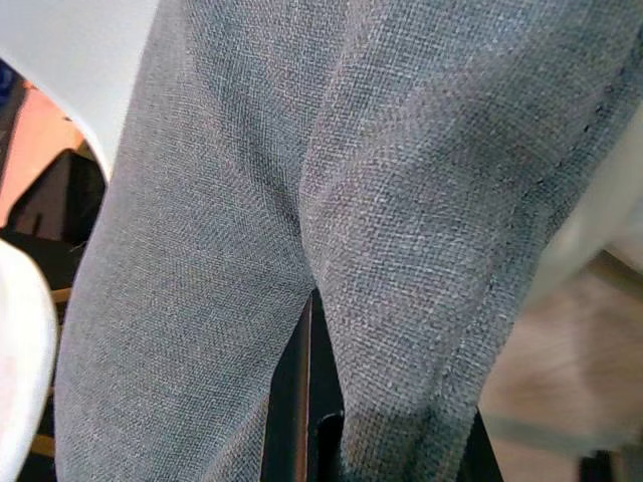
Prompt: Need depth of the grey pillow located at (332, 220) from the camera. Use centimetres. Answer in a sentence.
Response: The camera is 7.0 cm from the grey pillow located at (332, 220).

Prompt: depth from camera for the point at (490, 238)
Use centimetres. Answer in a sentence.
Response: Its depth is about 6.2 cm.

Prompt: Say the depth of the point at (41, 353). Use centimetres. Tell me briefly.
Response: Looks like 59.3 cm.

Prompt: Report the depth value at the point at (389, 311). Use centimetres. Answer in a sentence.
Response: The point at (389, 311) sits about 6.0 cm away.

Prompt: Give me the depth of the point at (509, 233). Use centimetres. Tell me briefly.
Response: 6.3 cm or so.

